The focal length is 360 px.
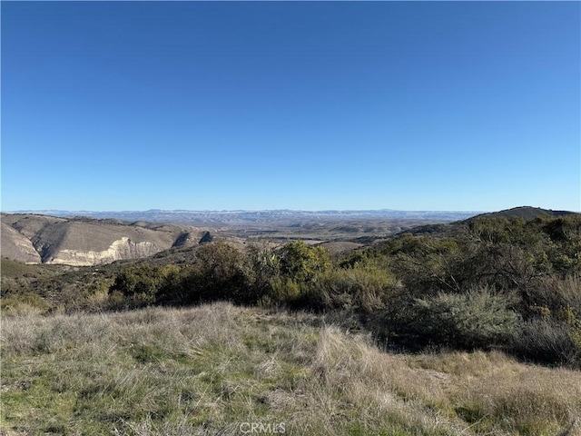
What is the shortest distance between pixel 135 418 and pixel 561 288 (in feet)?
27.4

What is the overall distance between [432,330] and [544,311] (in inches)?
89.5

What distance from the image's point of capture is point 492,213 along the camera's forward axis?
53594 millimetres

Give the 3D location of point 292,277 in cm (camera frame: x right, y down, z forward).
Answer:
(8, 218, 1322)

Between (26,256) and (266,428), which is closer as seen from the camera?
(266,428)

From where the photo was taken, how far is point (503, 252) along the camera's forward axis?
9.23 m

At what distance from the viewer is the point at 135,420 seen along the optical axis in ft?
13.1

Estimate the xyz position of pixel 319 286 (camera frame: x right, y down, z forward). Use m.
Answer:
(0.93, 2.22, 11.67)

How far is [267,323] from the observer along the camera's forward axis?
952 centimetres

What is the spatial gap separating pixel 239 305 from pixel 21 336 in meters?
6.57

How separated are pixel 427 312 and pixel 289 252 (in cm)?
693

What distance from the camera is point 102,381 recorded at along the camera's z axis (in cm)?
497

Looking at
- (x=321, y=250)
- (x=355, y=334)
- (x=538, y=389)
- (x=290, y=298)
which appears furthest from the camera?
(x=321, y=250)

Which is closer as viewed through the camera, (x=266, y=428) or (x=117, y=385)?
(x=266, y=428)

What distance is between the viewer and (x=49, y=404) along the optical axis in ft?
14.5

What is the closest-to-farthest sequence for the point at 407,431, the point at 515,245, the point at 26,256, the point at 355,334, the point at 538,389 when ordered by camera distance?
1. the point at 407,431
2. the point at 538,389
3. the point at 355,334
4. the point at 515,245
5. the point at 26,256

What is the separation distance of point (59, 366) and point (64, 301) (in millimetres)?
12324

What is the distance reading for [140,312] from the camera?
416 inches

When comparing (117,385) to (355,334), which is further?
(355,334)

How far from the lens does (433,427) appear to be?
371 cm

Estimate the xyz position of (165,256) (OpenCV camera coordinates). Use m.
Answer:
(-19.77, 6.11, 57.06)

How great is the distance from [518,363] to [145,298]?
40.5 feet

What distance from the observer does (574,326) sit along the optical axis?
6676mm
